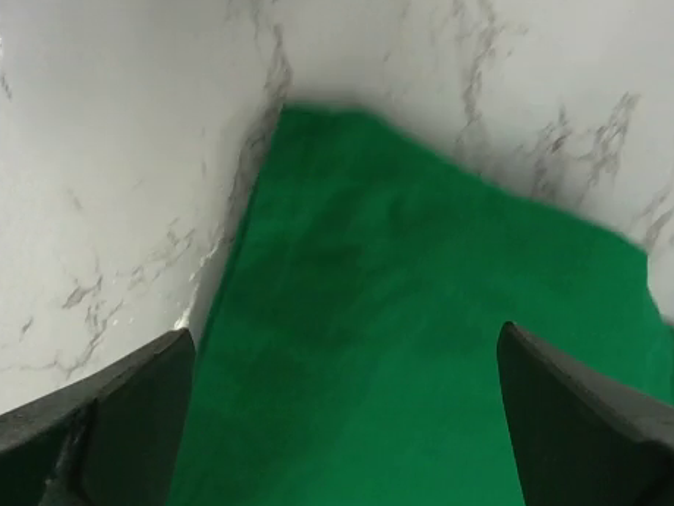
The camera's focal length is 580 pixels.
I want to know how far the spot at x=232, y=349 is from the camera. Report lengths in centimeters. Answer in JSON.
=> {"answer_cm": 26.3}
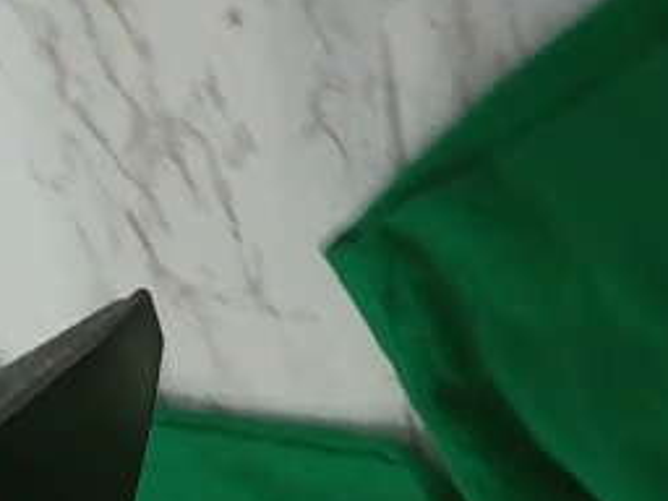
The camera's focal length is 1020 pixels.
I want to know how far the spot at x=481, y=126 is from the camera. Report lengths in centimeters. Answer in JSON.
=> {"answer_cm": 17.3}
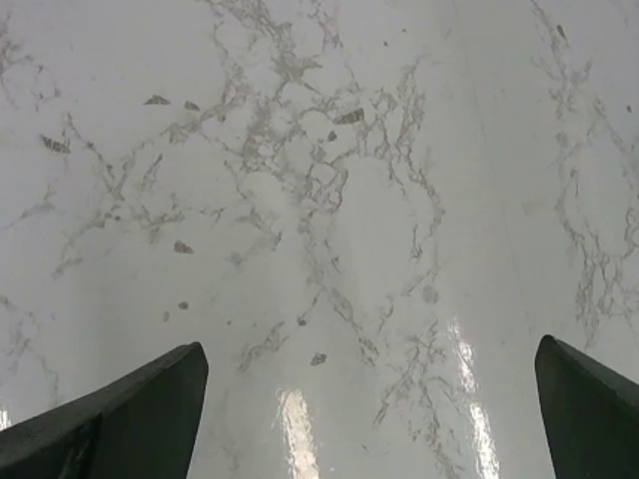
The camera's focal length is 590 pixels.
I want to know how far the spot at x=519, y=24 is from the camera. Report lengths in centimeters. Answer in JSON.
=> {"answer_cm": 49.3}
